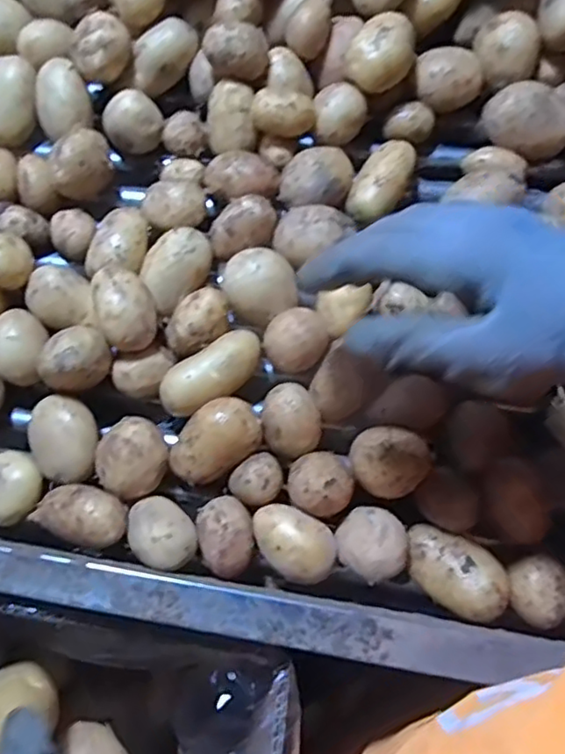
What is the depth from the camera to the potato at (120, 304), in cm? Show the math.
Edge pixels: (123, 268), (123, 353)
Physical size across the line of sight ≈ 5.6 cm
Size in pixels = 353 - 268 = 85 px
Focal length ≈ 640 px
Depth = focal length · physical size / size in pixels = 640 · 5.6 / 85 = 42.2 cm
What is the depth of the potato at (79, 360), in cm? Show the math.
Edge pixels: (38, 360), (112, 359)
Physical size across the line of sight ≈ 4.7 cm
Size in pixels = √((112 - 38)² + (360 - 359)²) = 74 px
Depth = focal length · physical size / size in pixels = 640 · 4.7 / 74 = 40.6 cm
